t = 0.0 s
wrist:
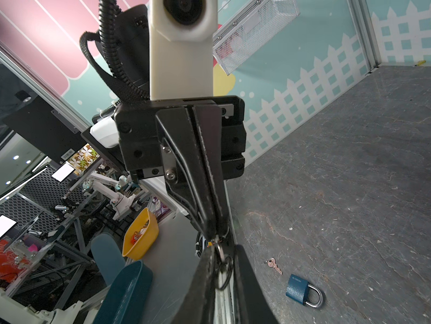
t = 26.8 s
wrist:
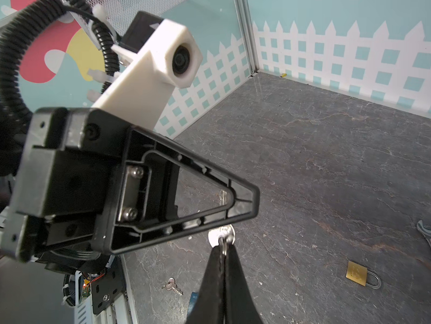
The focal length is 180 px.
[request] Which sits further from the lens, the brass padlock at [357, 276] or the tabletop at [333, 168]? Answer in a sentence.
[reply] Of the tabletop at [333, 168] and the brass padlock at [357, 276], the more remote from the camera is the tabletop.
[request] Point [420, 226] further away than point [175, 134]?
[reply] no
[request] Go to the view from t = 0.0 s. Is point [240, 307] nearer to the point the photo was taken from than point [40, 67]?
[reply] yes
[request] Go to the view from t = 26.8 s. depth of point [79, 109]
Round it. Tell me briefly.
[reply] The z-distance from the camera to point [79, 109] is 0.09 m.
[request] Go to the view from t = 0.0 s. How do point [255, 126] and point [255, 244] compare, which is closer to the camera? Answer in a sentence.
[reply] Of point [255, 126] and point [255, 244], the lower depth value goes to point [255, 244].
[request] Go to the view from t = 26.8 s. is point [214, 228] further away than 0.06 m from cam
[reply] yes
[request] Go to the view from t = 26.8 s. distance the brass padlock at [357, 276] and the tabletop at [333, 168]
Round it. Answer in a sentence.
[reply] The estimated distance from the tabletop at [333, 168] to the brass padlock at [357, 276] is 0.19 m.
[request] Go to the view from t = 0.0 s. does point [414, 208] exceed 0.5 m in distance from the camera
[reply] no
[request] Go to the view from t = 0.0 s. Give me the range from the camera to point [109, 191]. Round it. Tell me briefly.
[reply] In camera coordinates, point [109, 191] has a depth of 1.32 m.
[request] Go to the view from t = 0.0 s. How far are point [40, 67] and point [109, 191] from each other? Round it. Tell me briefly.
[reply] distance from point [40, 67] to point [109, 191] is roughly 0.86 m
